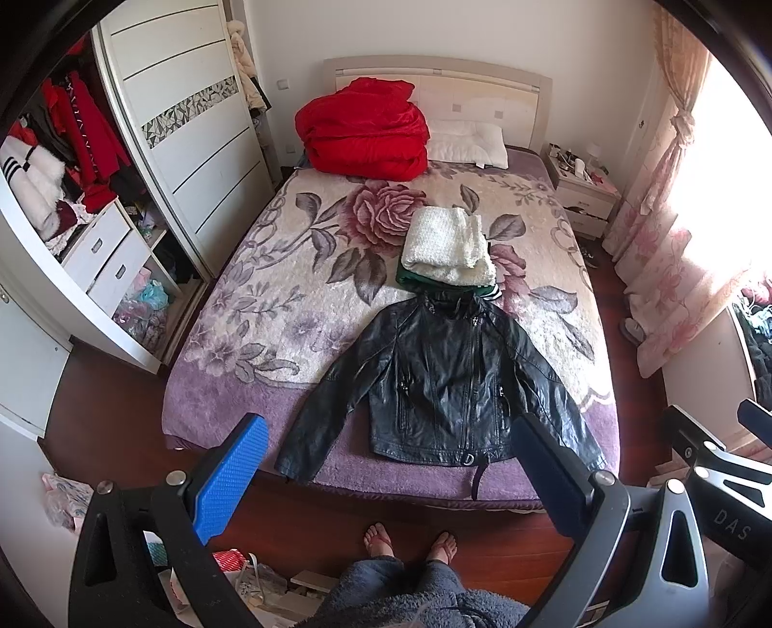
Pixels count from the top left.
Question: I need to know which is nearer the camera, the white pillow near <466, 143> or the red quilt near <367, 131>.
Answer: red quilt

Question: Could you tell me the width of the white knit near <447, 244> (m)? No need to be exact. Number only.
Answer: 0.15

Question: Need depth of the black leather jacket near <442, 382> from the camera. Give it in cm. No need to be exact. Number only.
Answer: 45

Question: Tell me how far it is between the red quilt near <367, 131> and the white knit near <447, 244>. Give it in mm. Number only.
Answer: 418

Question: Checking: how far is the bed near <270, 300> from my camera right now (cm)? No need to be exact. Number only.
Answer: 55

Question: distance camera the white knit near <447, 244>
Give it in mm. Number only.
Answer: 501

